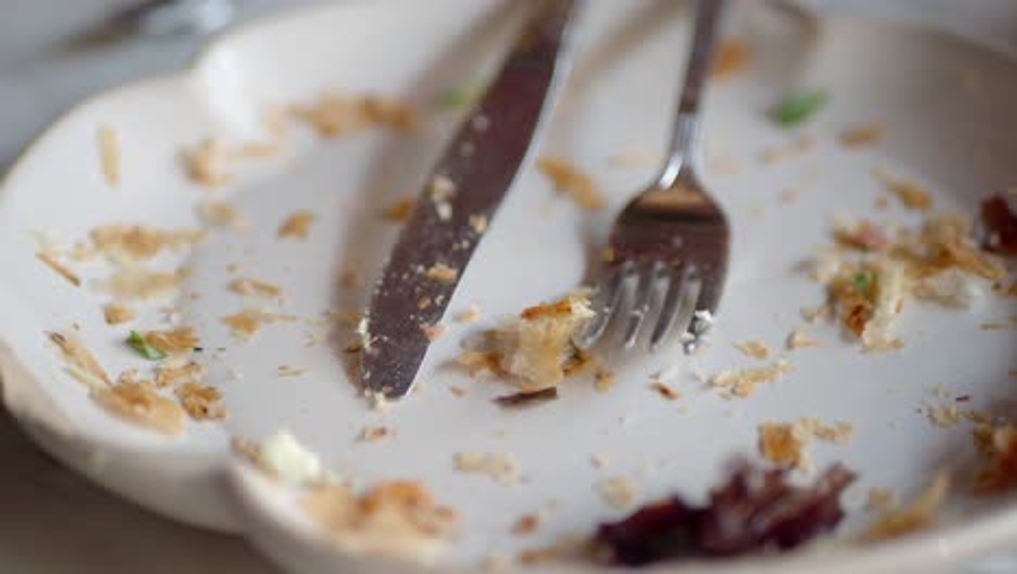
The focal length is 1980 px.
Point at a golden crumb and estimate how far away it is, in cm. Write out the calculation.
Pixel: (383, 520)
Edges: (300, 505), (453, 531)
Apparent span = sqrt((453 - 300)^2 + (531 - 505)^2) = 155 px
Physical span: about 2.8 cm
Depth = focal length * physical span / apparent span = 1980 * 2.8 / 155 = 35.8 cm
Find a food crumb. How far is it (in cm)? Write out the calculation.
Pixel: (748, 379)
Edges: (713, 385), (789, 368)
Apparent span = sqrt((789 - 713)^2 + (385 - 368)^2) = 78 px
Physical span: about 1.6 cm
Depth = focal length * physical span / apparent span = 1980 * 1.6 / 78 = 40.6 cm
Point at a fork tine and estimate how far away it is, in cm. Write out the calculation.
Pixel: (605, 305)
Edges: (583, 348), (626, 261)
Apparent span = sqrt((626 - 583)^2 + (348 - 261)^2) = 97 px
Physical span: about 2.1 cm
Depth = focal length * physical span / apparent span = 1980 * 2.1 / 97 = 42.9 cm
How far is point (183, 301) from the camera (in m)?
0.44
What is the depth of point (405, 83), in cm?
51.6
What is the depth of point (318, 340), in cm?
42.3
